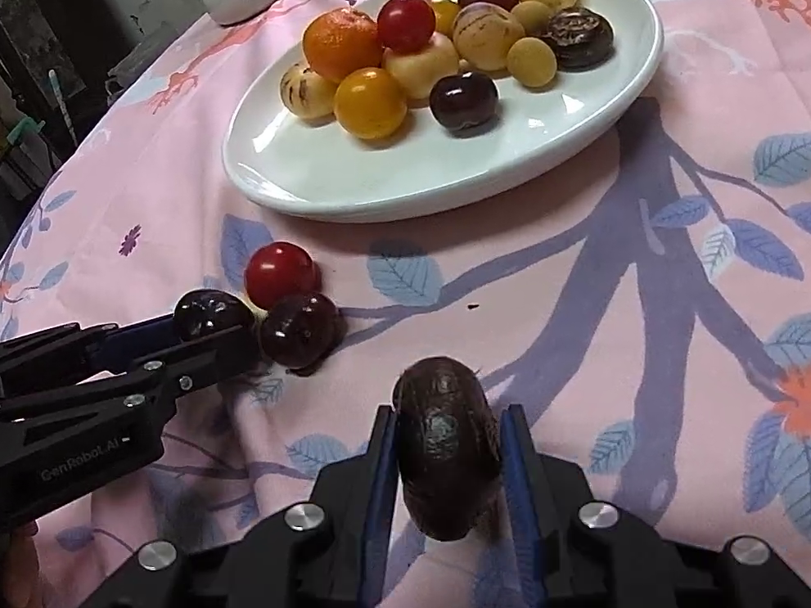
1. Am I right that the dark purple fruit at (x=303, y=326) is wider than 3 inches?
no
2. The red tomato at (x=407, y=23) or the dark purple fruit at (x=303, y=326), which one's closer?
the dark purple fruit
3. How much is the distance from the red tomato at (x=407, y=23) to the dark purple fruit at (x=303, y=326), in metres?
0.165 metres
